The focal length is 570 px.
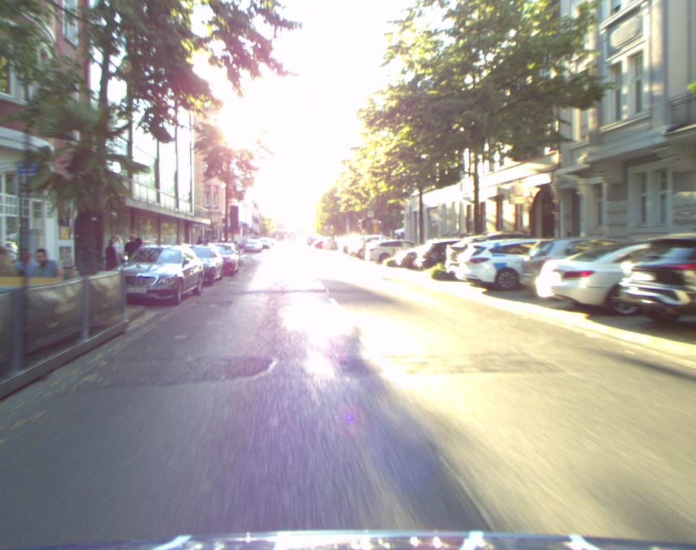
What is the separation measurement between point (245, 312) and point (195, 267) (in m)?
3.56

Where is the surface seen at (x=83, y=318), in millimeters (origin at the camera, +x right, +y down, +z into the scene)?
(-3654, 585, 7437)

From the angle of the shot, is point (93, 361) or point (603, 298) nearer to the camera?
point (93, 361)

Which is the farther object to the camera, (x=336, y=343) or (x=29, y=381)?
(x=336, y=343)

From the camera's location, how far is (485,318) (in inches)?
487

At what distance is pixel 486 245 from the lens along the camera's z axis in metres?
18.1

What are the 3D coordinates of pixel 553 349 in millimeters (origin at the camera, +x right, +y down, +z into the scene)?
(3016, 1109, 9069)

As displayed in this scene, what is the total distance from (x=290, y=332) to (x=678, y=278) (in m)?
6.14

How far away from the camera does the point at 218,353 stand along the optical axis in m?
8.36

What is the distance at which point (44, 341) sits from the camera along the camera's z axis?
6119 millimetres

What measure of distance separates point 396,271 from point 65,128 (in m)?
21.6

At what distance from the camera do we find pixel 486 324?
37.9 feet

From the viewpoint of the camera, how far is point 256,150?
32551 millimetres

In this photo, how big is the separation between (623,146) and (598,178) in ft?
11.1

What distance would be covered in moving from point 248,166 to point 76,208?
2446 cm

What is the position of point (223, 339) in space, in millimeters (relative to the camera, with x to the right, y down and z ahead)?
(-2149, 1087, 9459)

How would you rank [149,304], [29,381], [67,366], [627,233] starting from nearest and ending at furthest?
[29,381], [67,366], [149,304], [627,233]

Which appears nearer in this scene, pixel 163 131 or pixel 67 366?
pixel 67 366

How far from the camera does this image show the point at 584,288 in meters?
11.4

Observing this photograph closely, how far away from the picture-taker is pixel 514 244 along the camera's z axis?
17.1 metres

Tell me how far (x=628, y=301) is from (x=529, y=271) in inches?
187

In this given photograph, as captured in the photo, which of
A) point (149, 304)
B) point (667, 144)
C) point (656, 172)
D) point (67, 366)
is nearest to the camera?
point (67, 366)

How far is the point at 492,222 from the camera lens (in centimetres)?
3493
